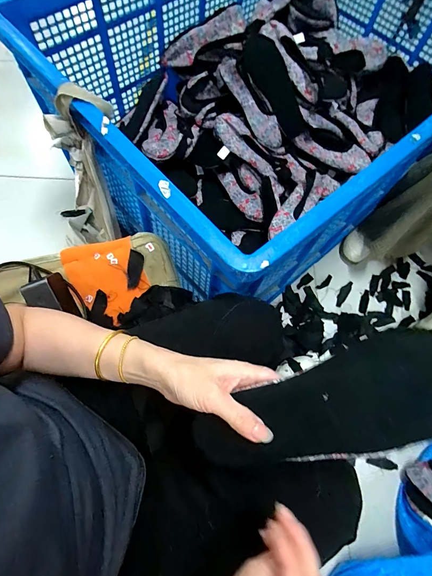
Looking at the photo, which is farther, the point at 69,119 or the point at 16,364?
the point at 69,119

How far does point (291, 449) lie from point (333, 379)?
0.246 ft

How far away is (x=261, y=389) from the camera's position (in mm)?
281

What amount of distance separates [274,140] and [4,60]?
1141mm

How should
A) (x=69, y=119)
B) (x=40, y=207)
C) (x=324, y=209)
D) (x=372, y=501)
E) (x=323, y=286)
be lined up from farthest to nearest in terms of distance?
(x=40, y=207) > (x=323, y=286) > (x=372, y=501) > (x=69, y=119) > (x=324, y=209)

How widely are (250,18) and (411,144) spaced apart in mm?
641

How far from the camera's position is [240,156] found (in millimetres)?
796

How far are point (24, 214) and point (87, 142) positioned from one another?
78.1 centimetres

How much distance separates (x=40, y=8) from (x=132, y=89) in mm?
283

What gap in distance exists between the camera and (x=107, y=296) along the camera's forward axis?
1.625 feet

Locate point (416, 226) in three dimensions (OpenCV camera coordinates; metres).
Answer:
(0.514, -0.158, 0.782)

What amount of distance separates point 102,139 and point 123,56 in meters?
0.452

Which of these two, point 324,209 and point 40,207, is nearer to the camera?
point 324,209

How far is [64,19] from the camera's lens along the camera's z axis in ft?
1.842

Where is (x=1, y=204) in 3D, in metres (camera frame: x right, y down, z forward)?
(-0.760, -0.297, 1.050)

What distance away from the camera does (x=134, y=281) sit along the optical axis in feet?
1.593

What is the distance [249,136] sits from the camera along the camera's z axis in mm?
802

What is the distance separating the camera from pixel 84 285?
1.637 ft

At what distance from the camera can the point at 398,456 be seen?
2.613 feet

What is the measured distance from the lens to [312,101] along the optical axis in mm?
801

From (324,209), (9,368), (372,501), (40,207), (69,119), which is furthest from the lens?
(40,207)

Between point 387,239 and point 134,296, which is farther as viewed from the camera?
point 387,239

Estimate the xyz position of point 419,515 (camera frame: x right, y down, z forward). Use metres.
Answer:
(0.484, 0.542, 0.716)
